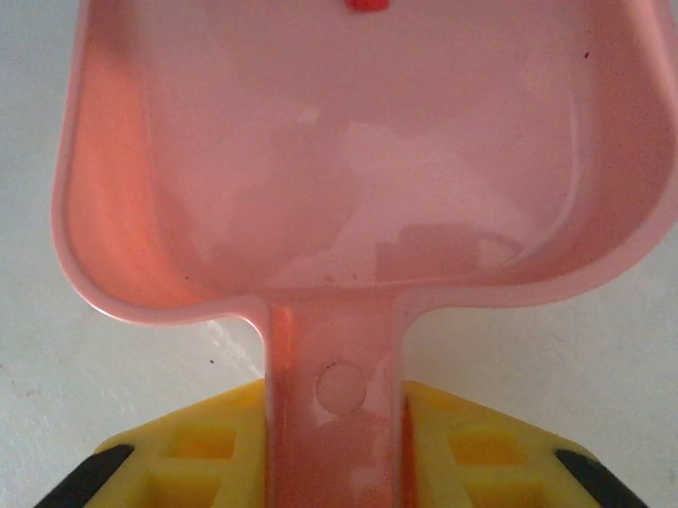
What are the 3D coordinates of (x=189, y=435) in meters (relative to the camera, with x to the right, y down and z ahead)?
(-0.026, 0.032, 0.072)

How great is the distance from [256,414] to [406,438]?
28mm

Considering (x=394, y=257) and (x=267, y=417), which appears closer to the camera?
(x=267, y=417)

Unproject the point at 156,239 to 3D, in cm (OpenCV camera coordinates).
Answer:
(-5.2, -0.4, 12.0)

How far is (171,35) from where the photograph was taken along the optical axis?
133 mm

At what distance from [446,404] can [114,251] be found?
8.7 cm

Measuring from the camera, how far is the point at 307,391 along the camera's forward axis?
0.08 metres

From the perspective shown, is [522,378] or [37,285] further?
[37,285]

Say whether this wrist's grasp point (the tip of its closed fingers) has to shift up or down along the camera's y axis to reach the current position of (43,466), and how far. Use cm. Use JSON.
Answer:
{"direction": "down", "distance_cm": 3.9}

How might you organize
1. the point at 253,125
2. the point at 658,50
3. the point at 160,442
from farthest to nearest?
1. the point at 253,125
2. the point at 658,50
3. the point at 160,442

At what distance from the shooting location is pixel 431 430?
7.3cm

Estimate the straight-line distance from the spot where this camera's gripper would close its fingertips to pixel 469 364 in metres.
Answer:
0.04

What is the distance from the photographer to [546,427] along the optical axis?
0.334 ft

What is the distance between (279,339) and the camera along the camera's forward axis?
7.8 cm

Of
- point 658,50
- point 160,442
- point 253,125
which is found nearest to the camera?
point 160,442

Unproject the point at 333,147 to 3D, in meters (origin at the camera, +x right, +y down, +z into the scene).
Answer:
(-0.001, -0.031, 0.121)

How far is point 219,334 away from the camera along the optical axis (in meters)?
0.12

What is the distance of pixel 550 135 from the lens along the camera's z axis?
0.367 ft

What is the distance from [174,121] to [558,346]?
126mm

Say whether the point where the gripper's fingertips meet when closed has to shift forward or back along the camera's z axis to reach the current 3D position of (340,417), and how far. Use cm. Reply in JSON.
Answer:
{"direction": "back", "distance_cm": 1.8}

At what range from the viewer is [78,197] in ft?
0.33

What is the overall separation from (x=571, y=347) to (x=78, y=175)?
0.421 feet

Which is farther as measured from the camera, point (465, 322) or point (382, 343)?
point (465, 322)

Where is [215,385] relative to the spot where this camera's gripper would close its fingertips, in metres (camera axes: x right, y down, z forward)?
(-0.038, 0.006, 0.031)

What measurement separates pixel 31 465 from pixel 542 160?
19.1 cm

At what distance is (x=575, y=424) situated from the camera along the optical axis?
0.329 feet
